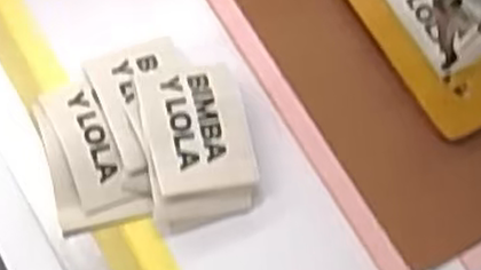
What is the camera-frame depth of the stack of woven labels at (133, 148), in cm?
33.4
